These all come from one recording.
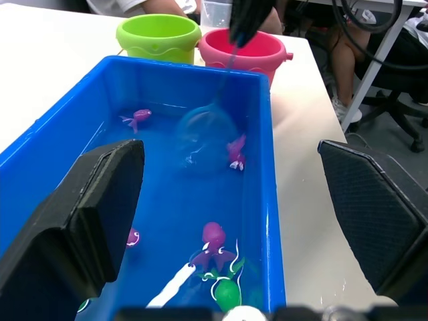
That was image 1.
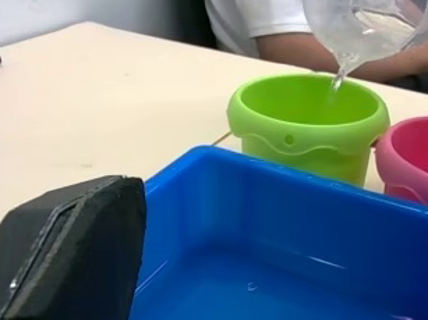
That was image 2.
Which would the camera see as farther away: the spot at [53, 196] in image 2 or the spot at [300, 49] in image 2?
The spot at [300, 49] in image 2
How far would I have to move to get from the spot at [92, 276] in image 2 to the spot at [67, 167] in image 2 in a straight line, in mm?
430mm
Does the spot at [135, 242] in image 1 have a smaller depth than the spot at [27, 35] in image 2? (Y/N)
Y
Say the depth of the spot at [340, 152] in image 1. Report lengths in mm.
84mm
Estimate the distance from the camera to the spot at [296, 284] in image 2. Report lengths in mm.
322mm
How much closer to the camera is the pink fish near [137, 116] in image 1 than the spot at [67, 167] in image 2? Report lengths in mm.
174mm
